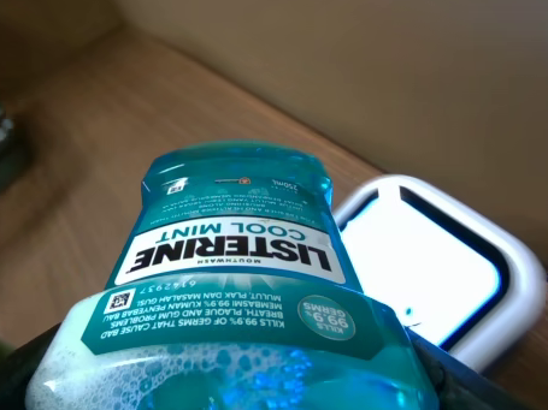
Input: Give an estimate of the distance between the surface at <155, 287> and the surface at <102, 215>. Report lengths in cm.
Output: The surface at <155, 287> and the surface at <102, 215> sit about 34.1 centimeters from each other.
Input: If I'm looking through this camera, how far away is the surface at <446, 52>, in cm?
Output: The surface at <446, 52> has a depth from the camera of 20.6 centimeters.
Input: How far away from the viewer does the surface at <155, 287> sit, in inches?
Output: The z-distance from the camera to the surface at <155, 287> is 3.1 inches.
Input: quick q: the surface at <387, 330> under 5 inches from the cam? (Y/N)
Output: Y.
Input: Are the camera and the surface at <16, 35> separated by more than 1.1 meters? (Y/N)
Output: N.
